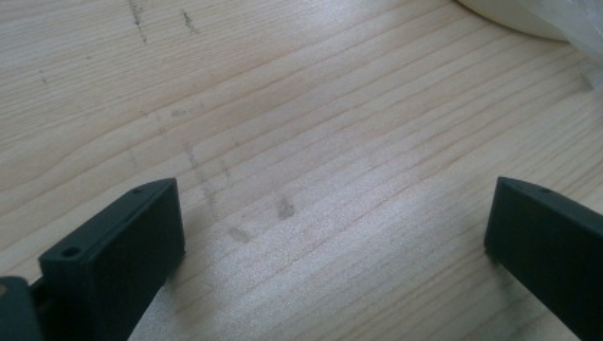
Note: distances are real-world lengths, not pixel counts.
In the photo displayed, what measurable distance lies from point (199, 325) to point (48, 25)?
0.149 meters

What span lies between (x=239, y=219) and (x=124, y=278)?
47mm

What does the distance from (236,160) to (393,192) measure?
0.189 feet

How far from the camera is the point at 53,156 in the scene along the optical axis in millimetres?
115

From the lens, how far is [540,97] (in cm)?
12.9

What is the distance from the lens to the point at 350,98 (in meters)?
0.127

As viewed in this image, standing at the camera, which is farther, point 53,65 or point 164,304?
point 53,65

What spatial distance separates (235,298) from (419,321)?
0.057 metres

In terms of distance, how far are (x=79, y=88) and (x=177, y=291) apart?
0.306ft

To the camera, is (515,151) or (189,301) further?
(515,151)

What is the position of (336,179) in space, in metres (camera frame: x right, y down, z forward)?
(0.012, 0.003, 0.112)

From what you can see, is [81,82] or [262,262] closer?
[262,262]

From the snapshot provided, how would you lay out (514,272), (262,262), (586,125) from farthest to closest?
(586,125) → (262,262) → (514,272)

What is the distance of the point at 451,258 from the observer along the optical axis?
102mm

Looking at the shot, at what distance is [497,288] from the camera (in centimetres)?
9.8

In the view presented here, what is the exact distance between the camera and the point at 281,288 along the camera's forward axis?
3.84 inches

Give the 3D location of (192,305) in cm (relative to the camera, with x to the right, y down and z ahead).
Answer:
(-3.4, 4.2, 9.5)

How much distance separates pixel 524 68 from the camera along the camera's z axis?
0.443 ft

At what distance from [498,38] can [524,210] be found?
4.14 inches

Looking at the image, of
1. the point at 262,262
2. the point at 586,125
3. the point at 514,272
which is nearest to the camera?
the point at 514,272

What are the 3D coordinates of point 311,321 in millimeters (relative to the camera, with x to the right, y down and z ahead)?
(3, 46, 94)

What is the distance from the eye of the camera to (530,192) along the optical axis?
0.240 ft

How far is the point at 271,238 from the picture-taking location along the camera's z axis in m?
0.104
